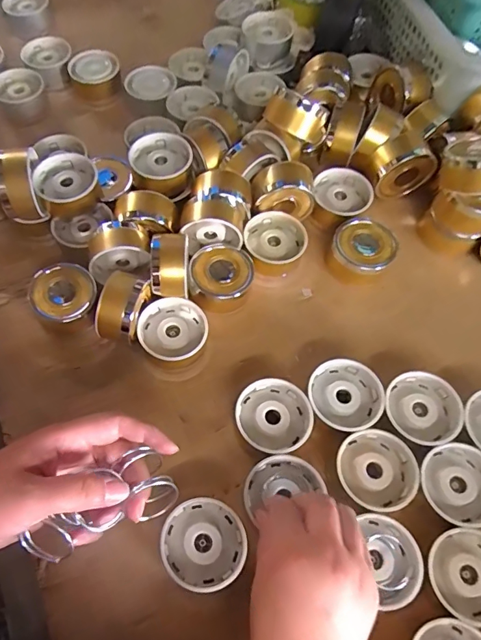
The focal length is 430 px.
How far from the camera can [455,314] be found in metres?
0.489

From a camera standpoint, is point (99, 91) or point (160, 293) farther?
point (99, 91)

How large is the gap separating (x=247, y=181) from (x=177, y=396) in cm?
24.6

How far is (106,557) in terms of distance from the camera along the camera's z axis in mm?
333

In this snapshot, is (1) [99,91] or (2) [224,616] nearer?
(2) [224,616]

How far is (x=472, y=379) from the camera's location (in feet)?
1.509

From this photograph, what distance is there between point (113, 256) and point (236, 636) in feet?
1.162

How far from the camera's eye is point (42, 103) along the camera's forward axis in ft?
1.964

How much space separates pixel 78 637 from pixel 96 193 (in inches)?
16.45

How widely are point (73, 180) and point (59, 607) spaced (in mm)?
411

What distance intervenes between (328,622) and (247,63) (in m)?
0.628

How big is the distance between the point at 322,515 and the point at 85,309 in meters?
0.282

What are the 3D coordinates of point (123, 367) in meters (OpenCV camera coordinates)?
(-0.121, 0.050, 0.425)

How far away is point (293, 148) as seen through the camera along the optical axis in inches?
20.70

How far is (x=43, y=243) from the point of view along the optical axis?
49.8 centimetres

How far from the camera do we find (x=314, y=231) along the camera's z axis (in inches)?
20.55

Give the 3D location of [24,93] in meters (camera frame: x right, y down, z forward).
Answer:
(-0.300, -0.306, 0.593)

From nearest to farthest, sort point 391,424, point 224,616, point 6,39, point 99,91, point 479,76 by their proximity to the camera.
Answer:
point 224,616, point 391,424, point 479,76, point 99,91, point 6,39

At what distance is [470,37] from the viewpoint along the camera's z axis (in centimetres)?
54.0

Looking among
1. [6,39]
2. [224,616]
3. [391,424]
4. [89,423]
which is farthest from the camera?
[6,39]

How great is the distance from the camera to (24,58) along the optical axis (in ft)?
2.098

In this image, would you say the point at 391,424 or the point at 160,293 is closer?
the point at 391,424

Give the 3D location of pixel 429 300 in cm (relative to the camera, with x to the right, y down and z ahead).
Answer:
(19.5, -1.6, 49.3)
